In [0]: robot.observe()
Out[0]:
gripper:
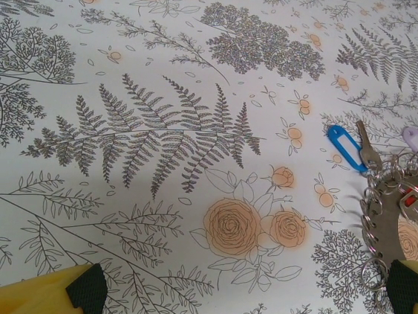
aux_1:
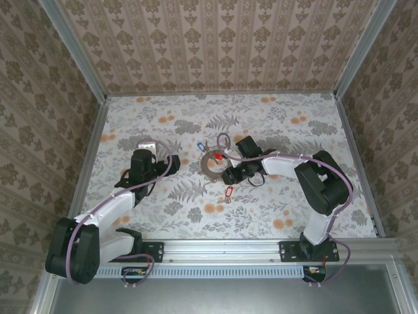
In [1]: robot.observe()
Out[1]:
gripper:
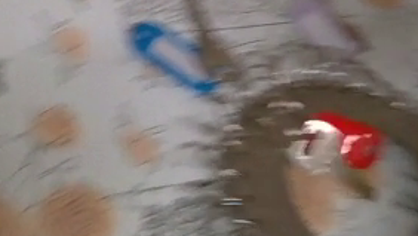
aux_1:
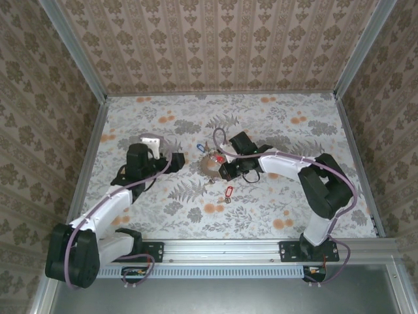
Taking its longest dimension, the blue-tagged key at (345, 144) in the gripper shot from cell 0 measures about 50 millimetres.
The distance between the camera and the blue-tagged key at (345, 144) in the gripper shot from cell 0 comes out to 257 millimetres.
